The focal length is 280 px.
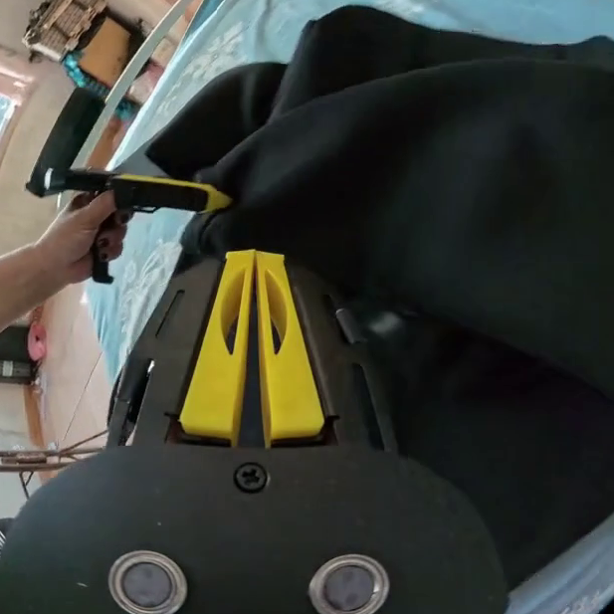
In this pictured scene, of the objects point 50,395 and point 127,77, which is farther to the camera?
point 50,395

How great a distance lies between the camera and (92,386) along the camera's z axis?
2.203 m

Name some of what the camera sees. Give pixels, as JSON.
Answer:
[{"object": "jacket", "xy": [488, 175]}]

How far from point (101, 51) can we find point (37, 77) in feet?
3.886

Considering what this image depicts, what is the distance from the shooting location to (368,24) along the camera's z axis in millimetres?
234

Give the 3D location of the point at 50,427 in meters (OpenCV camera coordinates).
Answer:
(-3.637, 2.004, 2.829)

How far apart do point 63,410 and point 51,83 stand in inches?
162.39

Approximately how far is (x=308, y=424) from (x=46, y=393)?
5066 mm

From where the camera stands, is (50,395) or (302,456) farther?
(50,395)

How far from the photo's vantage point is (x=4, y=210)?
2.097 m

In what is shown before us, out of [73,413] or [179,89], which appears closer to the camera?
[179,89]

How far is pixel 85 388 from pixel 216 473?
328.9 centimetres

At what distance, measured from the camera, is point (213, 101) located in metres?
0.403

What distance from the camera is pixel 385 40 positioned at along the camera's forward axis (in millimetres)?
240

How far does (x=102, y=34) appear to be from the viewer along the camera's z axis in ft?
4.105

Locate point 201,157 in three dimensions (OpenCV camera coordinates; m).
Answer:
(-0.184, -0.265, 0.426)

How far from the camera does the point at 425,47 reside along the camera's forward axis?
0.235 metres

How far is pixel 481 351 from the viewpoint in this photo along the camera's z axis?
22.8cm
